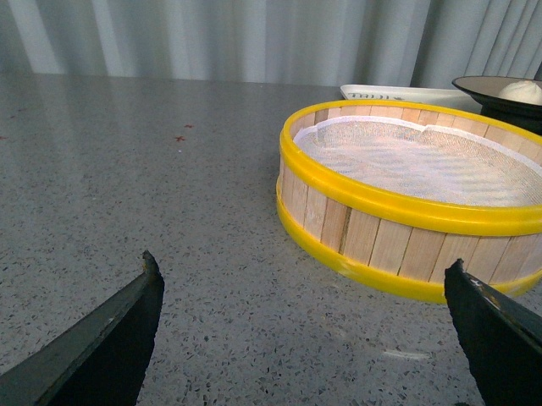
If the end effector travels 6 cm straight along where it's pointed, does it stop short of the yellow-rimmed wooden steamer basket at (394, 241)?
Yep.
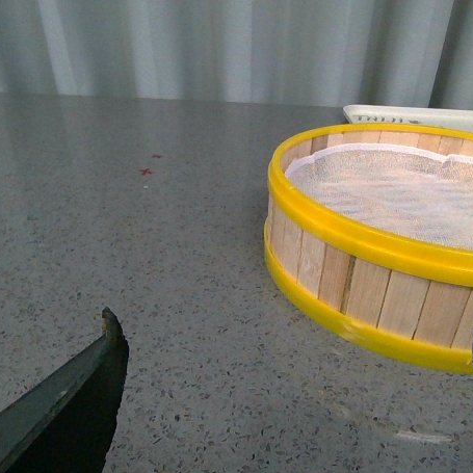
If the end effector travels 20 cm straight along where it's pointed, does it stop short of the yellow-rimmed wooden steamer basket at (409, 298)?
Nope.
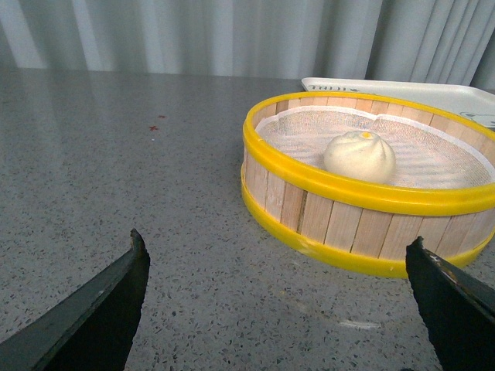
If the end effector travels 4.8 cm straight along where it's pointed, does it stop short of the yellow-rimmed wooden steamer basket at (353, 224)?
Yep.
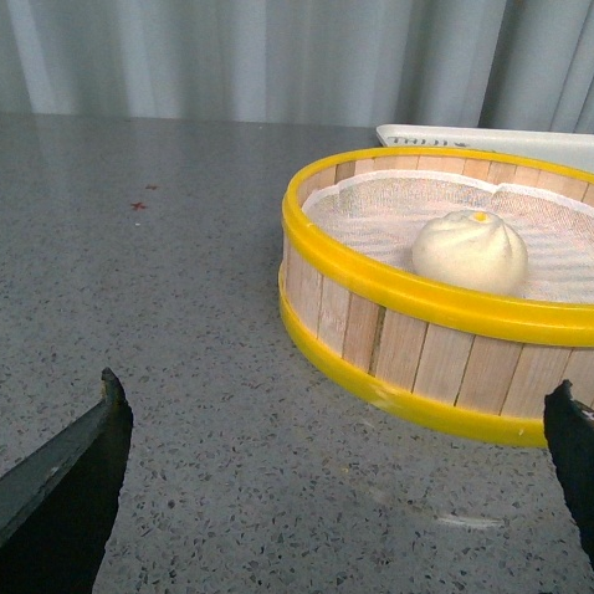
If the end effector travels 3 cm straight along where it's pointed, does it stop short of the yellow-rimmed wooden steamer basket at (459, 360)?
Yep.
